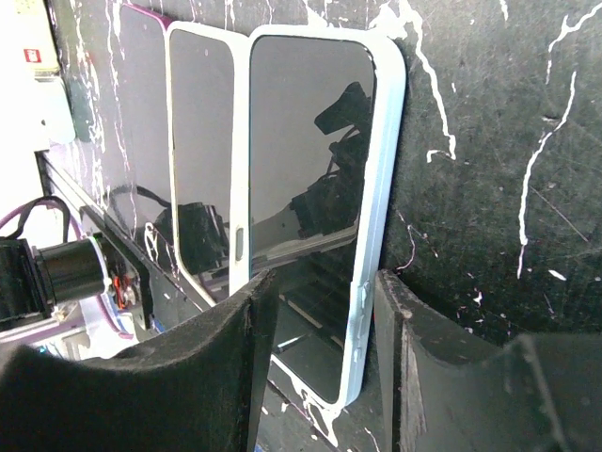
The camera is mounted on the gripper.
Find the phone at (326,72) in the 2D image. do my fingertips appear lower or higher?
Lower.

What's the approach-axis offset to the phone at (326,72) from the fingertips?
Approximately 0.045m.

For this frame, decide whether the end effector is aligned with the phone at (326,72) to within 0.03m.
No

